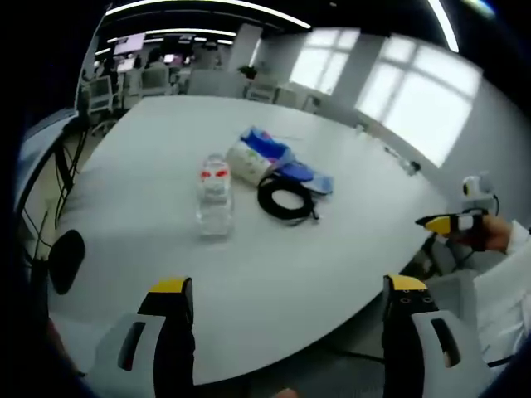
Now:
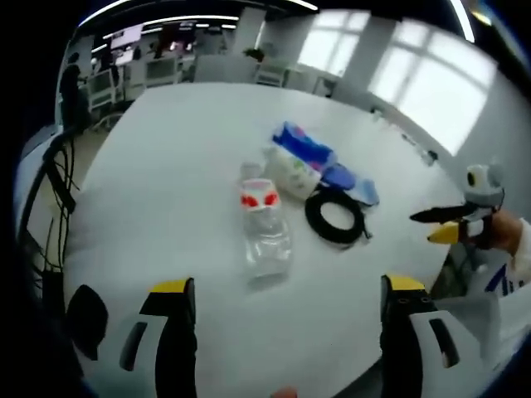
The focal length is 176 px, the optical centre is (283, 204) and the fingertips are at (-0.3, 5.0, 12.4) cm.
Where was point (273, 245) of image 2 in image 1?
[218, 211]
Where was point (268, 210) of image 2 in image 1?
[217, 180]
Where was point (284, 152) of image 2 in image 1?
[243, 146]
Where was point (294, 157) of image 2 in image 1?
[250, 150]
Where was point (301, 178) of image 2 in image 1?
[253, 165]
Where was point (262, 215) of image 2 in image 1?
[212, 184]
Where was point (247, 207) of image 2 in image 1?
[202, 178]
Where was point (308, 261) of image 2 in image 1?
[251, 230]
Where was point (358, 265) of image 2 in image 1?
[300, 239]
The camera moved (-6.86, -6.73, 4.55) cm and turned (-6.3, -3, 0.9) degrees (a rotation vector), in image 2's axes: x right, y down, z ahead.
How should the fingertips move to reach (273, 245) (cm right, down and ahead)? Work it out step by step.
In image 1: (218, 211)
Lens distortion: small
Without the rotation = (218, 211) rotated by (6.3, 3, -0.9) degrees = (228, 193)
Shift in y = 193 − 245 = -52 px
Pixels from centre = 193 − 204 = -11 px
Depth = (focal length × move down − pixels from centre × move ahead) / shift = (176 × (-6.73) − (-11) × 4.55) / (-52) = (-1184.48 − (-50.05)) / (-52) = -1134.43 / (-52) = 21.8 cm
Right of the camera = (x − centre x) × depth / focal length = (273 − 283) × 21.8 / 176 = -1.2 cm
Down from the camera = (y − centre y) × depth / focal length = (245 − 204) × 21.8 / 176 = 5.1 cm
Offset = (right, down, depth) − fingertips = (-1.2, 5.1, 21.8) − (-0.3, 5.0, 12.4) = (-0.9, 0.1, 9.4) cm
Is that point where the fingertips would close? no
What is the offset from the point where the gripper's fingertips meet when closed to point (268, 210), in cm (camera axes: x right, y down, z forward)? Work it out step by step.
In image 1: (217, 180)
Lens distortion: small
Without the rotation = (217, 180) rotated by (6.3, 3, -0.9) degrees = (226, 162)
Shift in y = 162 − 210 = -48 px
Pixels from centre = 162 − 204 = -42 px
Depth = (focal length × move down − pixels from centre × move ahead) / shift = (176 × (-6.73) − (-42) × 4.55) / (-48) = (-1184.48 − (-191.1)) / (-48) = -993.38 / (-48) = 20.7 cm
Right of the camera = (x − centre x) × depth / focal length = (268 − 283) × 20.7 / 176 = -1.8 cm
Down from the camera = (y − centre y) × depth / focal length = (210 − 204) × 20.7 / 176 = 0.7 cm
Offset = (right, down, depth) − fingertips = (-1.8, 0.7, 20.7) − (-0.3, 5.0, 12.4) = (-1.5, -4.3, 8.3) cm
Is that point where the fingertips would close? no
